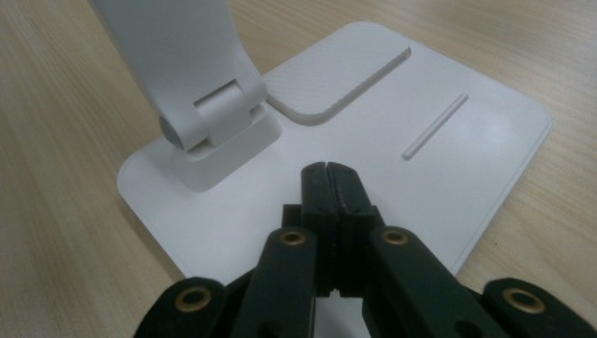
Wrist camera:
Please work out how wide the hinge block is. Roughly 0.016 m.
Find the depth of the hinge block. Roughly 0.107 m.
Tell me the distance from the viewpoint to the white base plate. Roughly 0.127 m.
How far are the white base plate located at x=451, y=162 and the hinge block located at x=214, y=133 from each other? Roughly 0.095 m.
